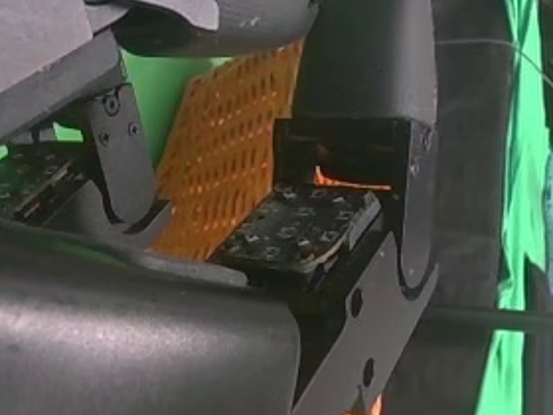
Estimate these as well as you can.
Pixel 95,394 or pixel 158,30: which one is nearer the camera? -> Pixel 95,394
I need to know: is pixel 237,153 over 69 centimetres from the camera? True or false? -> False
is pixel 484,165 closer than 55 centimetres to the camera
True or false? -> False
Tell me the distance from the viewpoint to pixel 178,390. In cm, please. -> 9.6 centimetres
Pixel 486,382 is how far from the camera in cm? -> 90.1 centimetres
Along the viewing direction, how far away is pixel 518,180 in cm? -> 102.8 centimetres
